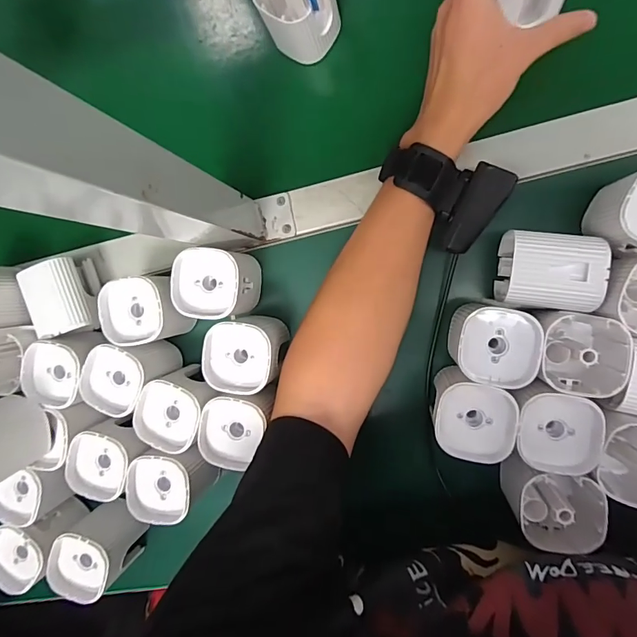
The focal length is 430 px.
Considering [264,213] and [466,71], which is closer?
[466,71]

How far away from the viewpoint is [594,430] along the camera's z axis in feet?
0.977

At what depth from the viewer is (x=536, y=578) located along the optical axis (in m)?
0.259

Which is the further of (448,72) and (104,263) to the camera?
(104,263)

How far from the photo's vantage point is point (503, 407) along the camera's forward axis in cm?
31.2

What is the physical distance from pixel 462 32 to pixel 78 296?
0.369 m

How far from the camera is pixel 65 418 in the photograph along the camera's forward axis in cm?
36.6

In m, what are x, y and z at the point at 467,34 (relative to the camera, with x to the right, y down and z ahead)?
(0.102, -0.195, 0.279)

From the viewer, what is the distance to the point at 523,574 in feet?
0.860

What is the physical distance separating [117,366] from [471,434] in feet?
0.944

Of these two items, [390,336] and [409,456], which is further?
[409,456]

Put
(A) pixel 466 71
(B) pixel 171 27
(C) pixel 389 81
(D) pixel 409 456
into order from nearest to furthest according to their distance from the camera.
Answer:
(A) pixel 466 71 < (D) pixel 409 456 < (C) pixel 389 81 < (B) pixel 171 27

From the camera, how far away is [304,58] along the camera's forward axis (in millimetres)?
360

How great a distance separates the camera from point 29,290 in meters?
0.379

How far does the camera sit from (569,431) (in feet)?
0.993

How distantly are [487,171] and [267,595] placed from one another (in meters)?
0.300

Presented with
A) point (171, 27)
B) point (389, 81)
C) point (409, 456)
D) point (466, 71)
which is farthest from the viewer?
point (171, 27)

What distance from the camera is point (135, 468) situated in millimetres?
363

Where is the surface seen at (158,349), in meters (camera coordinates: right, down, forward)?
(-0.143, 0.027, 0.386)

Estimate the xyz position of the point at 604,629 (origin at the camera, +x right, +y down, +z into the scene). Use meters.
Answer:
(0.143, 0.154, 0.222)

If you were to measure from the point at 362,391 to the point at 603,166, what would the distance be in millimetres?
259

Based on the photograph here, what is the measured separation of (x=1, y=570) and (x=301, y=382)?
1.065 feet

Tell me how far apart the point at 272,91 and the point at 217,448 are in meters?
0.322
